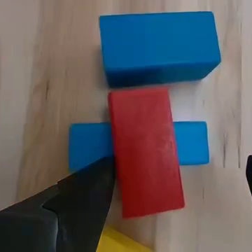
Q: The red block located at (144, 151): lateral and vertical shift needed to align the TCP?
A: left 0.7 inches and up 0.3 inches
Q: Depth estimate for the red block located at (144, 151), please.
A: ~4.2 inches
